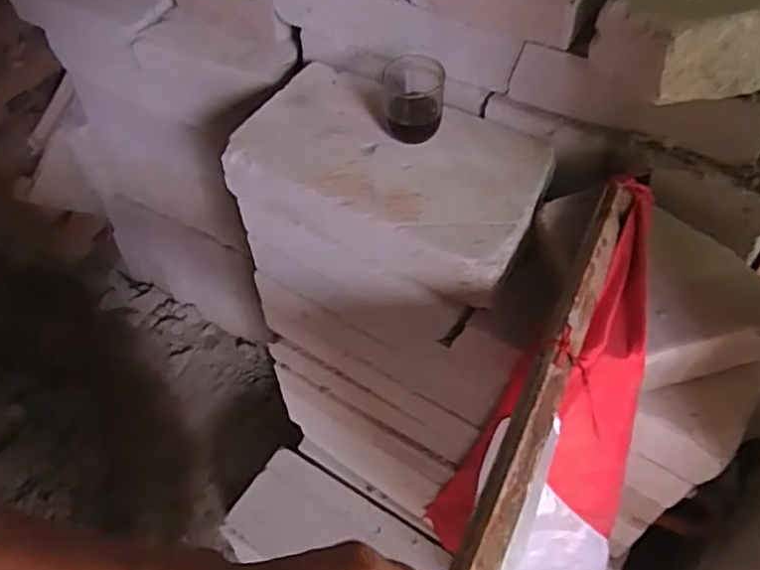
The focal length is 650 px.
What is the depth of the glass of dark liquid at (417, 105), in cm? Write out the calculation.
Opposite edges: (413, 55), (413, 144)
Real size ≈ 9.8 cm
Size in the image = 144 - 55 = 89 px
Depth = focal length × real size / size in the image = 650 × 9.8 / 89 = 71.6 cm
